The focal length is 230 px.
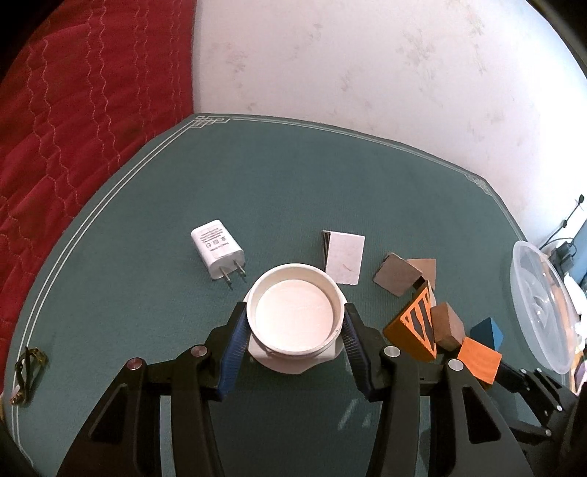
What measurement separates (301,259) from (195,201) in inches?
5.30

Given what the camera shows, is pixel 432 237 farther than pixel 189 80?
No

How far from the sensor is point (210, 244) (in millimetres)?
166

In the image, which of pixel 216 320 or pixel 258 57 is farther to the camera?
pixel 258 57

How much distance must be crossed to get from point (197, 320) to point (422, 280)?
0.605 feet

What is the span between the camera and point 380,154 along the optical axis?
365mm

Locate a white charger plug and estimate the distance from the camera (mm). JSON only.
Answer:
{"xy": [219, 248], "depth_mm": 164}

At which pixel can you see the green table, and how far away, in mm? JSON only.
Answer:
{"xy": [294, 176], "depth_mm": 278}

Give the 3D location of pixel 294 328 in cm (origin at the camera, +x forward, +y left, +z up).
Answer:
(10.8, -0.1, -4.0)

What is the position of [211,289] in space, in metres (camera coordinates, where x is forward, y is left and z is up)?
(0.165, 0.063, -0.032)

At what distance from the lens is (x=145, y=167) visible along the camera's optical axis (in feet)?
0.887

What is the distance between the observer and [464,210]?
0.295 meters

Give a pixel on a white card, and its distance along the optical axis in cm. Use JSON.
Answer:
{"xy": [345, 257], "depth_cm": 18.0}

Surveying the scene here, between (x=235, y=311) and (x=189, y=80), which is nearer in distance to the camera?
(x=235, y=311)

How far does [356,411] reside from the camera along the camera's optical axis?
116 millimetres

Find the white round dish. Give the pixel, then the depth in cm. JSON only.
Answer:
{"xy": [295, 317], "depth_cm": 11.2}

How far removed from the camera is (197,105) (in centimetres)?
46.6

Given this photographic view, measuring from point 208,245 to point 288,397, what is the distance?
0.123 metres

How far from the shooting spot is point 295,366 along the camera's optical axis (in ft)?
0.352

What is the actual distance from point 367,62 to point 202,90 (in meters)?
0.397

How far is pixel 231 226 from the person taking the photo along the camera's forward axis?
0.211 metres
